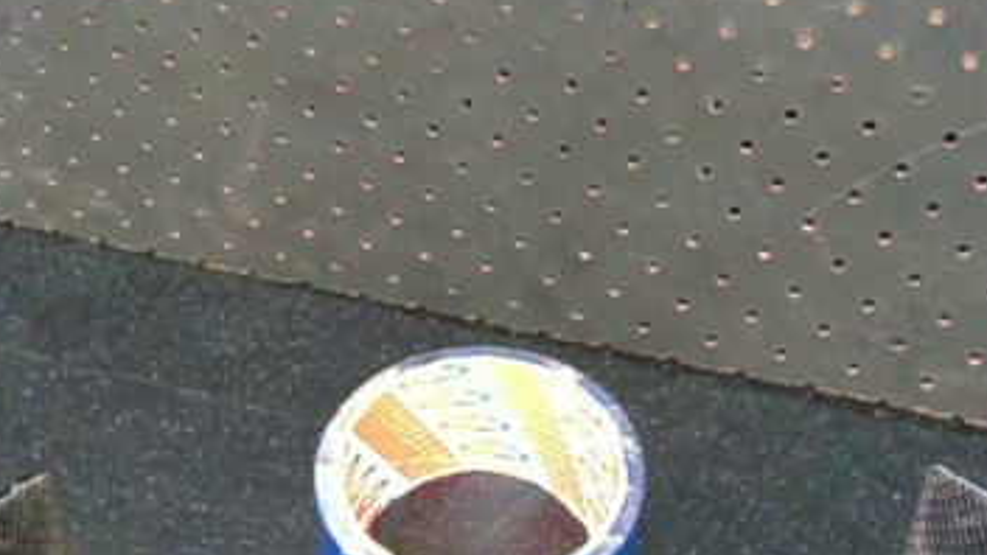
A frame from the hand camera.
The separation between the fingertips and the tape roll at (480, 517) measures 20 centimeters.
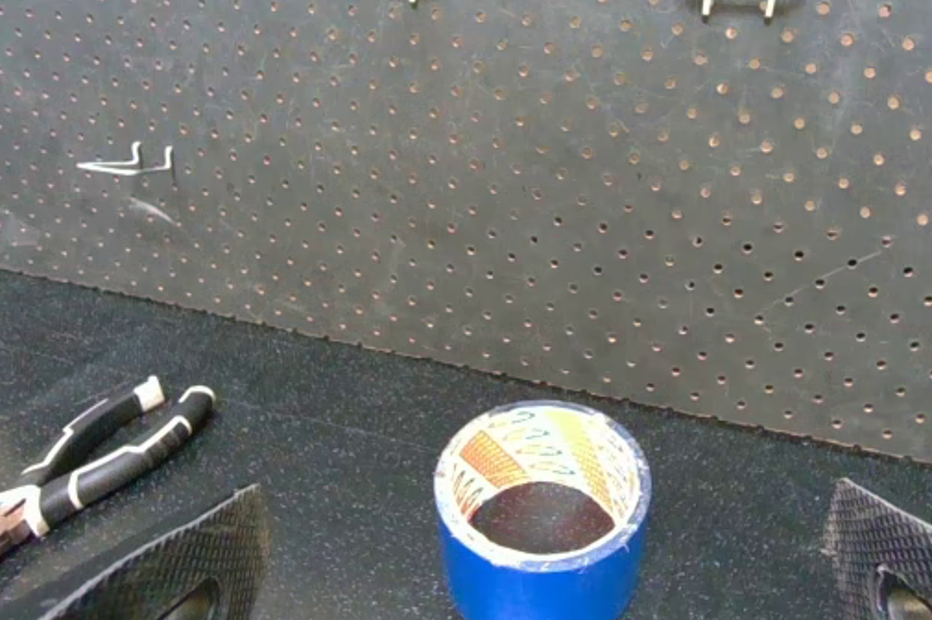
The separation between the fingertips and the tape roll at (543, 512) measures 20 centimeters.
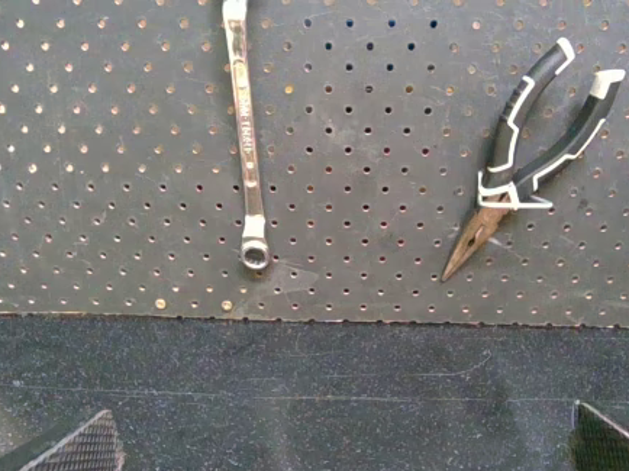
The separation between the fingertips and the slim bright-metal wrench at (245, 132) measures 24 centimeters.
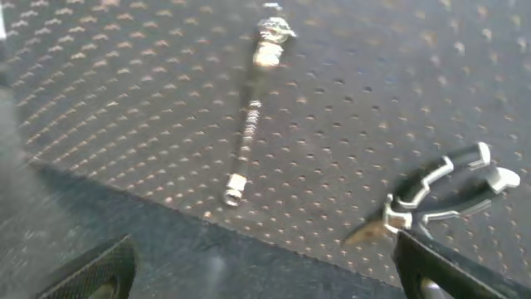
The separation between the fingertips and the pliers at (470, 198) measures 23 centimeters.
